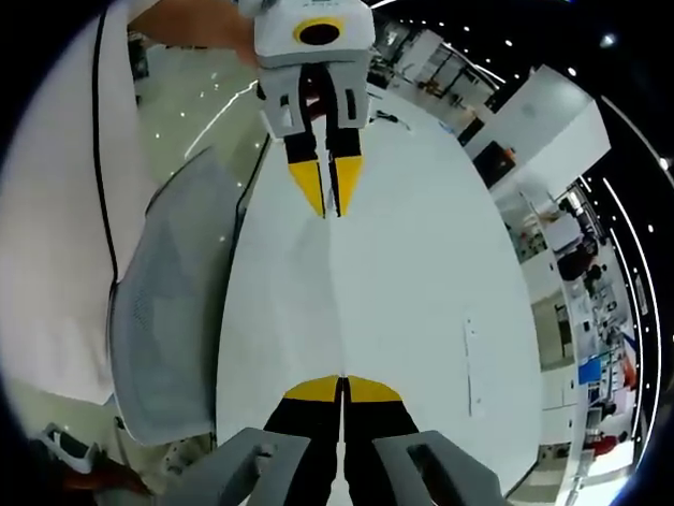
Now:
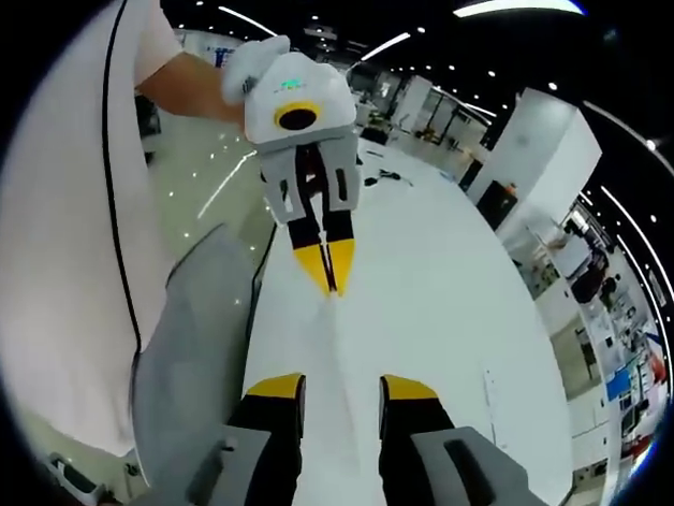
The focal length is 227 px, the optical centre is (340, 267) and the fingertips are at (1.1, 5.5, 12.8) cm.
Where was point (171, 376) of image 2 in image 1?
[149, 308]
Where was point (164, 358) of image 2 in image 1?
[142, 288]
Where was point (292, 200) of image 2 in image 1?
[292, 115]
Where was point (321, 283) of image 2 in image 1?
[315, 204]
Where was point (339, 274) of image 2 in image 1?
[343, 190]
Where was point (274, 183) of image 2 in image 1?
[273, 98]
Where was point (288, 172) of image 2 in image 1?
[290, 88]
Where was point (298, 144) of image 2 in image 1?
[308, 62]
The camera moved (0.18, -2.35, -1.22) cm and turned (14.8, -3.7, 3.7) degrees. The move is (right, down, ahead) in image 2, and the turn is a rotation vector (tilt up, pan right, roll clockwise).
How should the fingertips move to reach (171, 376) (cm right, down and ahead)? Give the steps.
In image 1: (149, 308)
Lens distortion: too large to triangulate
Depth ≈ 20.3 cm
Right of the camera ≈ -21.5 cm
Down from the camera ≈ 13.9 cm
From the fingertips = (right, down, depth) − fingertips = (-21.5, 13.9, 20.3) − (1.1, 5.5, 12.8) = (-22.6, 8.4, 7.5) cm
Between the fingers? no
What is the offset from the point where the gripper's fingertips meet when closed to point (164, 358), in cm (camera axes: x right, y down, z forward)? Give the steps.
In image 1: (142, 288)
Lens distortion: too large to triangulate
Depth ≈ 20.5 cm
Right of the camera ≈ -22.2 cm
Down from the camera ≈ 11.5 cm
From the fingertips = (right, down, depth) − fingertips = (-22.2, 11.5, 20.5) − (1.1, 5.5, 12.8) = (-23.3, 6.0, 7.7) cm
Between the fingers? no
